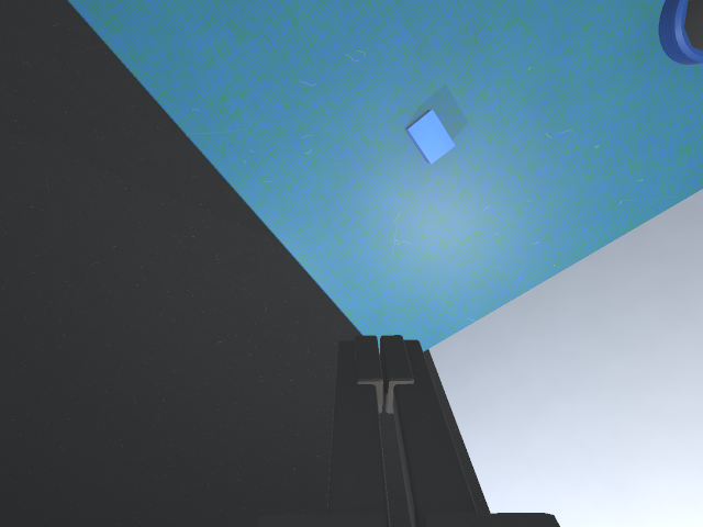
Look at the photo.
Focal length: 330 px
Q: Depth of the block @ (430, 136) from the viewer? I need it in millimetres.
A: ~335 millimetres
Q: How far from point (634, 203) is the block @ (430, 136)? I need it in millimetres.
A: ~265 millimetres
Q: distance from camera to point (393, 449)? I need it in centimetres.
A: ~150.0 centimetres
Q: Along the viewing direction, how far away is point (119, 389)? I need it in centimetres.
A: ~132.8 centimetres
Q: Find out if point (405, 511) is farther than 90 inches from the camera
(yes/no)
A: no
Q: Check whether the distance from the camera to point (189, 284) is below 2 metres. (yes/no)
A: yes
